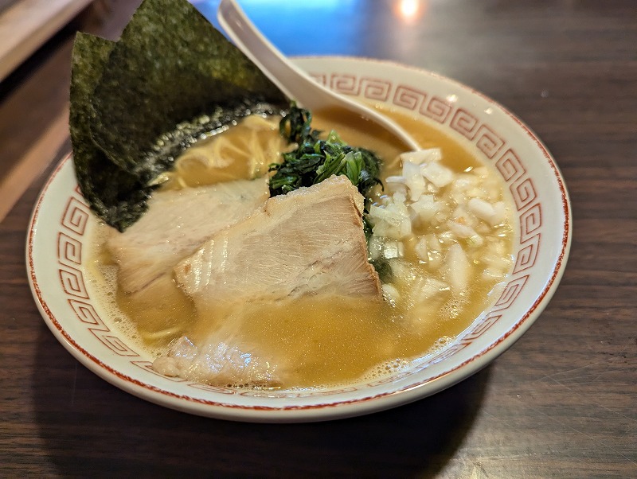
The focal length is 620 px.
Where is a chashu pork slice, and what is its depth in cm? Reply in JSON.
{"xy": [286, 251], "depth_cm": 23.5}
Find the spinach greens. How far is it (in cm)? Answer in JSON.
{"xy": [320, 157], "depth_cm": 27.5}
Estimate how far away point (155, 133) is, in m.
0.313
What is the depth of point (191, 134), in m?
0.327
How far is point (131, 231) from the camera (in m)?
0.268
